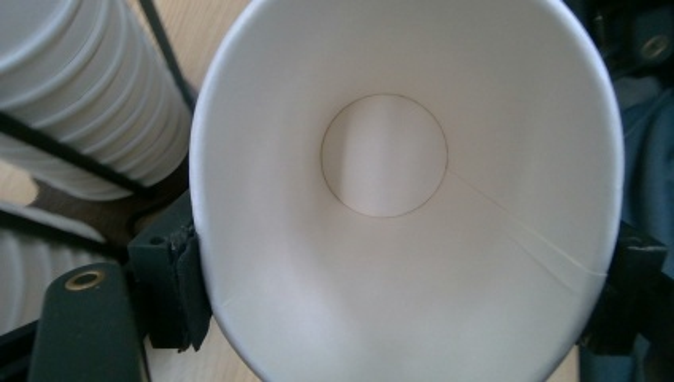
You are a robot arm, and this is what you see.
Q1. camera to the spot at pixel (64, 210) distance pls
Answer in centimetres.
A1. 19.8 cm

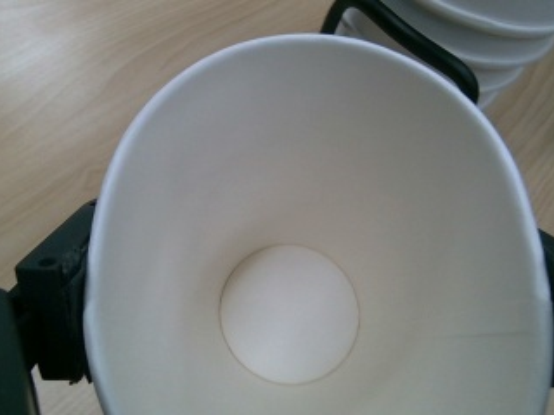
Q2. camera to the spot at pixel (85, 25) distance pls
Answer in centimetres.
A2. 28.4 cm

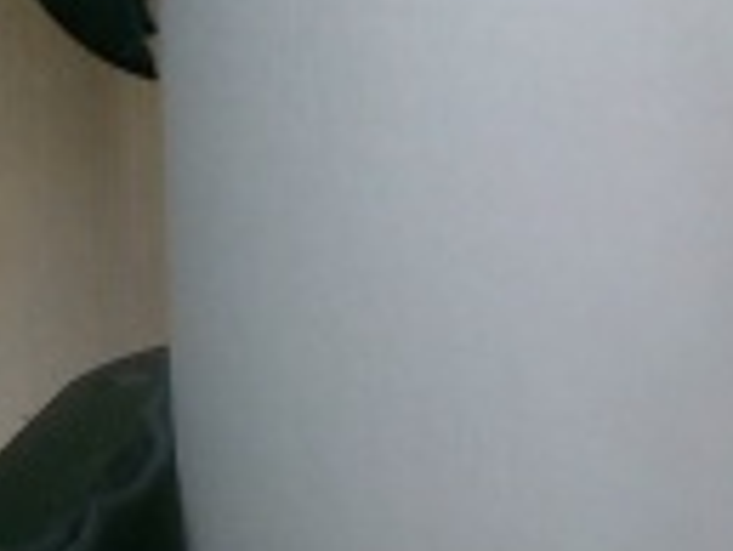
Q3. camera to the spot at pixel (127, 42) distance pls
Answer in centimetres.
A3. 11.7 cm

